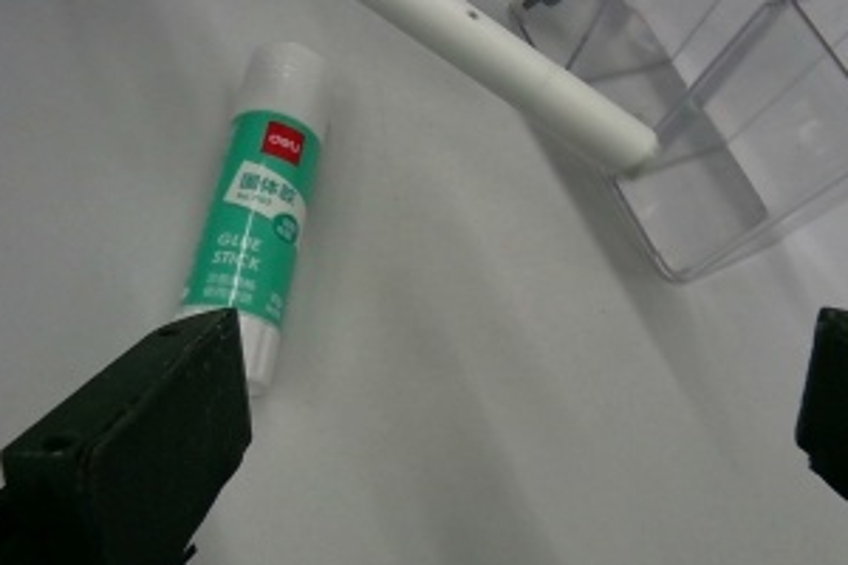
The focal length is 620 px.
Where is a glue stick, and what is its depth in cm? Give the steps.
Location: (247, 250)
Opposite edges: (212, 205), (303, 225)
Apparent size = √((303 - 212)² + (225 - 205)²) = 93 px
Actual size ≈ 2.2 cm
Distance = focal length · actual size / apparent size = 620 · 2.2 / 93 = 14.7 cm
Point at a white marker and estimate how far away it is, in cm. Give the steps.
Location: (544, 103)
Opposite edges: (464, 69), (496, 23)
Apparent size = √((496 - 464)² + (69 - 23)²) = 56 px
Actual size ≈ 1.1 cm
Distance = focal length · actual size / apparent size = 620 · 1.1 / 56 = 12.2 cm
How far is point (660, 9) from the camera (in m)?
0.172
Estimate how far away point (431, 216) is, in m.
0.193
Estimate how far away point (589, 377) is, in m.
0.186
